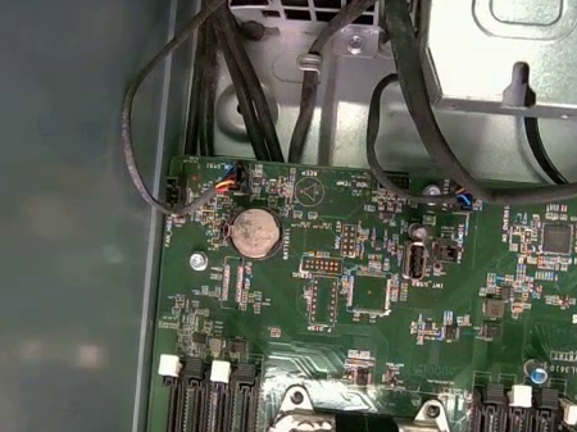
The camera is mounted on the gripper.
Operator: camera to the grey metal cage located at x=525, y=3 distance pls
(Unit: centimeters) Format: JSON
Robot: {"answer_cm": 12.4}
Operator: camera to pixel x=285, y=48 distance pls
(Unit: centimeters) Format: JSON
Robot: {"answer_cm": 23.4}
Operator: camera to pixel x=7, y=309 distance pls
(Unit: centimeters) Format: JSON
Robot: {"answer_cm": 13.0}
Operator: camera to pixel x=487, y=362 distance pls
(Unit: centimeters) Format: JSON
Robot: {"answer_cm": 20.0}
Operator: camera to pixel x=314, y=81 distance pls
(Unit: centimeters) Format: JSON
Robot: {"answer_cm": 22.7}
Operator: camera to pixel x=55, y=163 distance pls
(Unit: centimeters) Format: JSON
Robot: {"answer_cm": 14.5}
